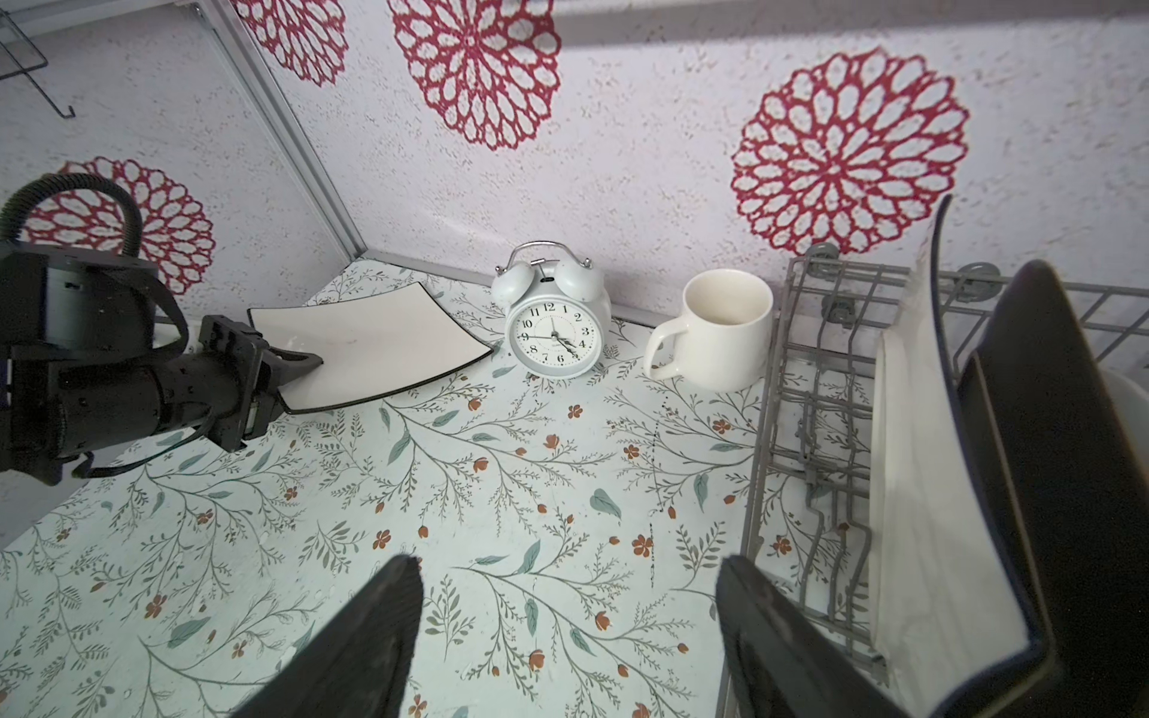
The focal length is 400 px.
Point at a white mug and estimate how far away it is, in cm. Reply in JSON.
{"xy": [720, 332], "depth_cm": 35.8}
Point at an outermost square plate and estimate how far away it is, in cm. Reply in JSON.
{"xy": [389, 342], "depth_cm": 53.8}
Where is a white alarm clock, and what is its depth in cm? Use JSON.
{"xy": [552, 297], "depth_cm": 37.8}
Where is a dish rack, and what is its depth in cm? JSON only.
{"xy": [839, 297], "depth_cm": 41.0}
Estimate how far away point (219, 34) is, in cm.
52.8
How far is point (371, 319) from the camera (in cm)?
57.6
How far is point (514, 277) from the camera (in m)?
0.380
